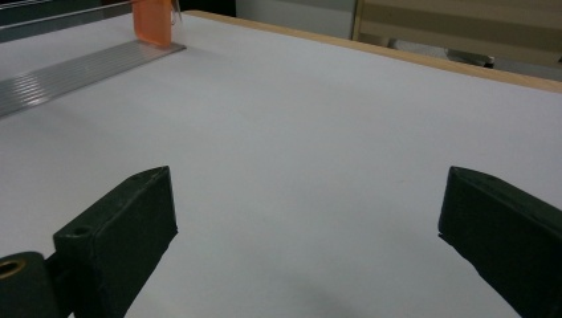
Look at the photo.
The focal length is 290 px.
How much distance separates the camera from the spot at pixel (x=334, y=31) in centimetres?
147.8
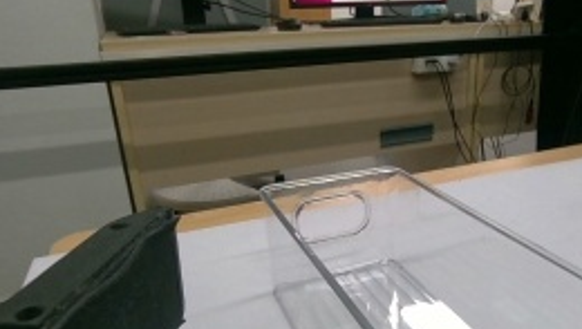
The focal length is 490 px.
How much distance separates the camera from the spot at pixel (x=135, y=126) in centimetres?
145.3
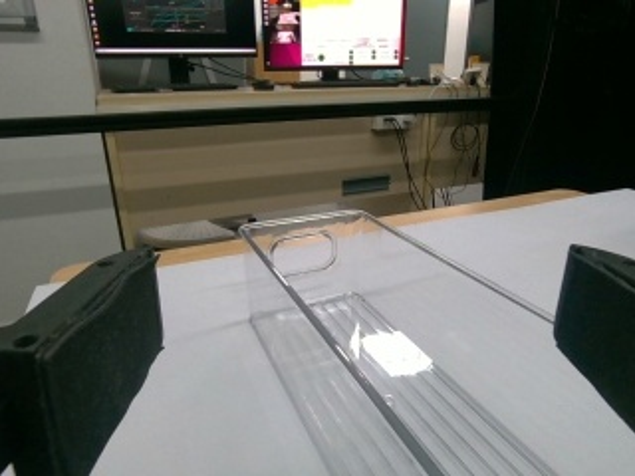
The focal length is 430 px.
How much distance separates the camera from the spot at pixel (x=122, y=365) in centimetres?
7.4
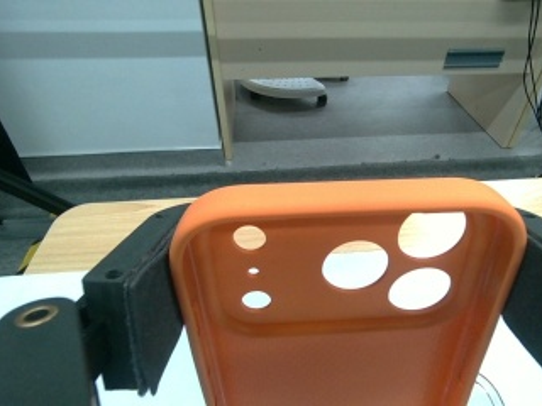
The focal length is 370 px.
How much distance separates the camera from the spot at pixel (x=200, y=46) in centimetres?
116.8
